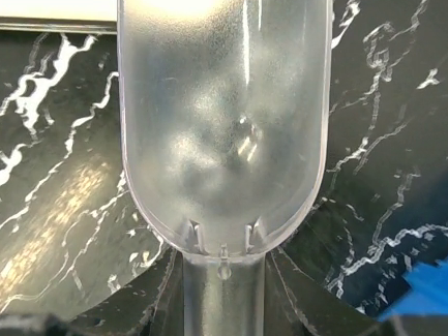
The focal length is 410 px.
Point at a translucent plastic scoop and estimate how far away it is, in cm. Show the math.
Position in the image: (224, 21)
Opposite edges: (130, 189), (317, 189)
Size in the image = 317 − 130 = 187 px
Actual size ≈ 5.7 cm
Distance from the camera = focal length × actual size / size in the image = 410 × 5.7 / 187 = 12.5 cm
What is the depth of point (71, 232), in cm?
27.1
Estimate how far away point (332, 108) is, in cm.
27.0
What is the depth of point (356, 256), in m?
0.270
